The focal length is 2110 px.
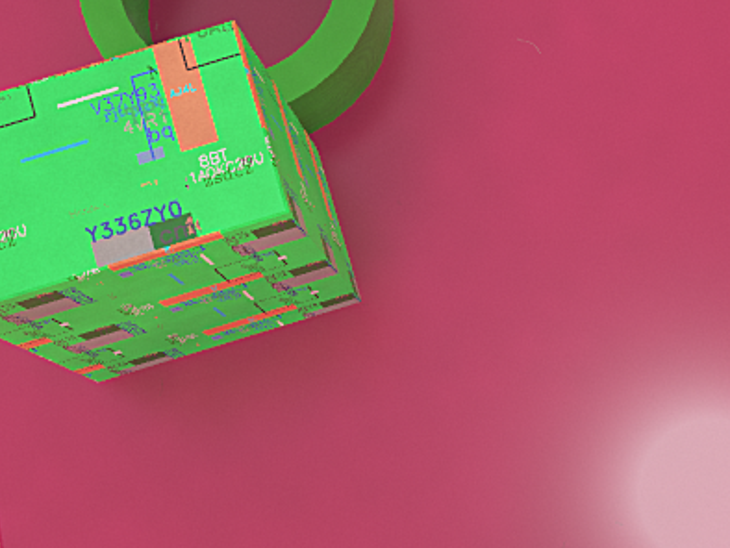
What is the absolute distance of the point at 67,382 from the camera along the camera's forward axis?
752mm

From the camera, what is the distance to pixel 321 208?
2.274 feet

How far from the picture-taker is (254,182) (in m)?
0.582

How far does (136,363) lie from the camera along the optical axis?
0.736 meters

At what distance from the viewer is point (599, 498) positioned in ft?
2.372

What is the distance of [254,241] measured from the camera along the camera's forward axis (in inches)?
23.75

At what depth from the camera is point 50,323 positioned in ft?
2.074

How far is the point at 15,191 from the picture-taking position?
0.590 meters

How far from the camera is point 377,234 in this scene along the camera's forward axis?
74.7 centimetres
